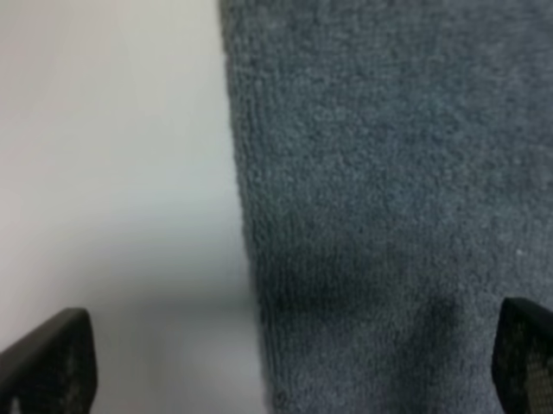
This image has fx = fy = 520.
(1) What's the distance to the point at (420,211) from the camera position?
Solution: The camera sees the point at (420,211) at a depth of 14.1 cm.
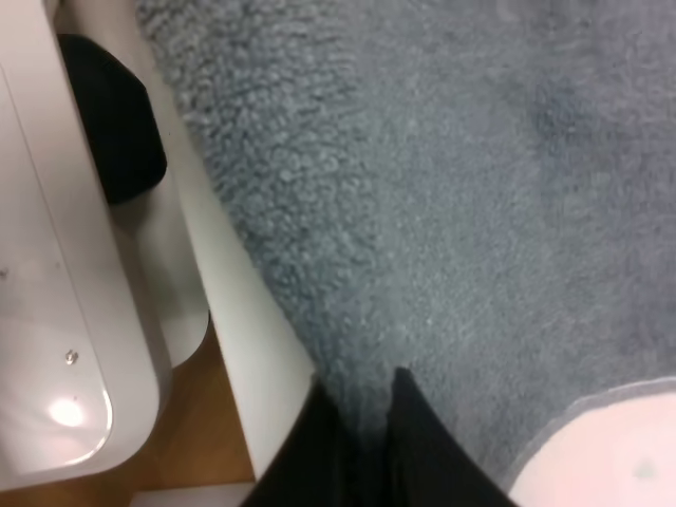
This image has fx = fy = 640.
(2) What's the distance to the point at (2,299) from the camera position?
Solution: The camera sees the point at (2,299) at a depth of 23.5 cm.
